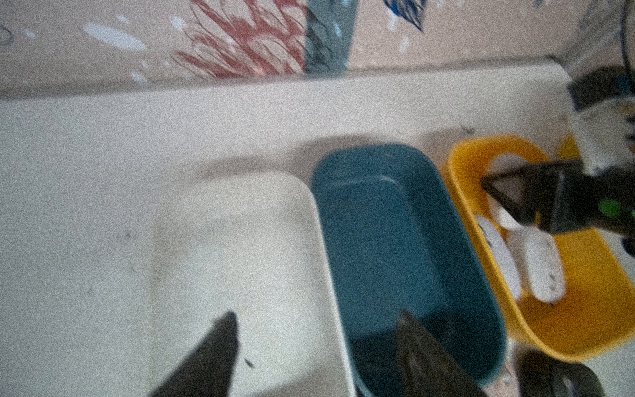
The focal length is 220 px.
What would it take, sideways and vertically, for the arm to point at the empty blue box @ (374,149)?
0.074 metres right, then 0.008 metres up.
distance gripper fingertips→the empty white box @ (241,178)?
Around 0.183 metres.
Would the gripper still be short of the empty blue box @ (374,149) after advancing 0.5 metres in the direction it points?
No.
